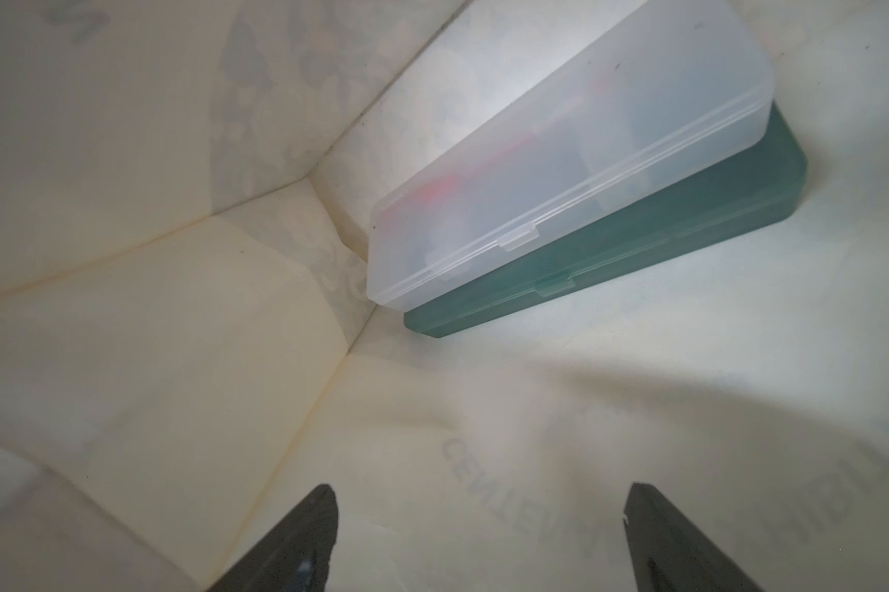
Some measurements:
Which way and how far, horizontally and vertically, to line the fingers up with the green box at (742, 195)? (Unit: millimeters) A rough figure will do.

93 mm to the right and 62 mm up.

Along the line the hand is pointing, how far ahead of the fingertips does the green box lie? (Unit: millimeters) A rough figure will do.

Something like 66 mm.

